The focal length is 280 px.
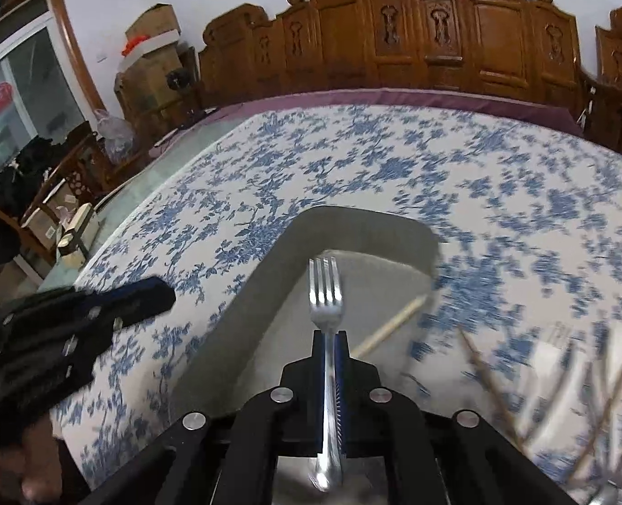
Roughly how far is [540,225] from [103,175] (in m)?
1.84

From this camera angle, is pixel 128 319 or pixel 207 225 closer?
pixel 128 319

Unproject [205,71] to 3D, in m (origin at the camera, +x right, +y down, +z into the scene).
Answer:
(-0.734, -1.238, 1.522)

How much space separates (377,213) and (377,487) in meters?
0.20

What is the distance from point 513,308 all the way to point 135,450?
0.36 metres

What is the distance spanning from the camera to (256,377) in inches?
7.98

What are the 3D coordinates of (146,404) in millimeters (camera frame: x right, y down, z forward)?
(-159, 140, 203)

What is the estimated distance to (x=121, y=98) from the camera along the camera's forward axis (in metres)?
1.43

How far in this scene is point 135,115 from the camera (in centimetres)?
142.1

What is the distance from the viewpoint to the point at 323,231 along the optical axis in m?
0.25

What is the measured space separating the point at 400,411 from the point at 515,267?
213mm

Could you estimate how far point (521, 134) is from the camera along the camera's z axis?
0.36 m

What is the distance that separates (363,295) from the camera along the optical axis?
0.748ft

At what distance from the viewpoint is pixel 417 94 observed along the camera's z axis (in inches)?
35.21

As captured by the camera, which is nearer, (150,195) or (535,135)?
(535,135)

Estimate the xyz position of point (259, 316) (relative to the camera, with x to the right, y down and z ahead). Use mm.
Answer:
(-42, 51, 220)

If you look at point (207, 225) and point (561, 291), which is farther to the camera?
point (207, 225)

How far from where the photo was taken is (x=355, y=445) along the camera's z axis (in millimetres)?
62

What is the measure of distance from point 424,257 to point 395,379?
0.321ft

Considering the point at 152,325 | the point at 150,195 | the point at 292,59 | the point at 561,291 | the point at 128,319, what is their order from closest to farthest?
1. the point at 128,319
2. the point at 561,291
3. the point at 152,325
4. the point at 150,195
5. the point at 292,59

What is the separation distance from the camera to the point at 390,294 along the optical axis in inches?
8.71

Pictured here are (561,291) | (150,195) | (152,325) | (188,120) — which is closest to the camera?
(561,291)

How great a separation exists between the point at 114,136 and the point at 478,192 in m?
1.95
